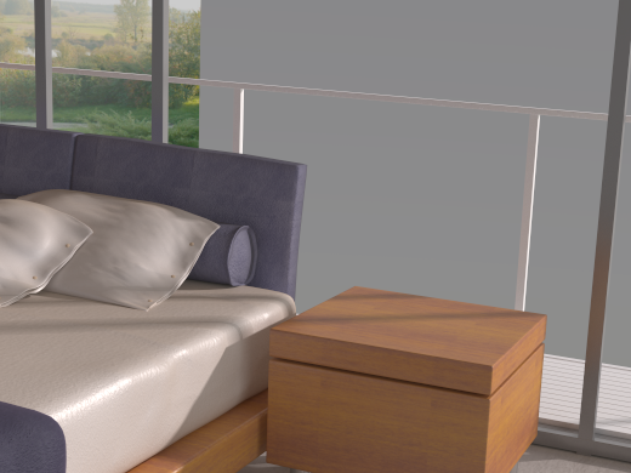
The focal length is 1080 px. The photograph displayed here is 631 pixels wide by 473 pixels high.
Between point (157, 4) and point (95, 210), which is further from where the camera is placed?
point (157, 4)

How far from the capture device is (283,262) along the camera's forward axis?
3.39 meters

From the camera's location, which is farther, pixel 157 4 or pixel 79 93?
pixel 79 93

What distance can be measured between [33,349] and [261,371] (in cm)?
69

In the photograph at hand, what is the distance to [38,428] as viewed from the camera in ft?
7.26

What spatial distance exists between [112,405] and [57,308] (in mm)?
635

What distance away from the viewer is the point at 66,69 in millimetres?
5142

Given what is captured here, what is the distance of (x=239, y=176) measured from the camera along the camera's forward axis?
345 centimetres

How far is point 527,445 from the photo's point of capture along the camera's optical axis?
3.11 meters

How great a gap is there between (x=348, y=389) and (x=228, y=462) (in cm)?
37

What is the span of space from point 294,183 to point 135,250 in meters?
0.52

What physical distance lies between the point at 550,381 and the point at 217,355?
1.67 meters

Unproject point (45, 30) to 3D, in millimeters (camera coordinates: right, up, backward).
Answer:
(-1014, 777, -4209)

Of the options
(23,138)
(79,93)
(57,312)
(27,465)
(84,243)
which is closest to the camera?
(27,465)

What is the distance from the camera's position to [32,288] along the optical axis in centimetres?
312

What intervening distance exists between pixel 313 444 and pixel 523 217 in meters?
1.74

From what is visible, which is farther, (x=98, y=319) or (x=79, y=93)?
(x=79, y=93)

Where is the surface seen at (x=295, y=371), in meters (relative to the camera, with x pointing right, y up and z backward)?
(-0.05, -0.36, -2.90)

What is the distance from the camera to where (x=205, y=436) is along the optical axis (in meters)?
2.84

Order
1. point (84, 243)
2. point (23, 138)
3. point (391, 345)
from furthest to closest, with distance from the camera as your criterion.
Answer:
point (23, 138) → point (84, 243) → point (391, 345)

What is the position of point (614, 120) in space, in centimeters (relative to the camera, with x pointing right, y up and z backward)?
(94, 36, -331)

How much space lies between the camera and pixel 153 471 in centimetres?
262

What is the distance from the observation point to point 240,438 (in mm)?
2906
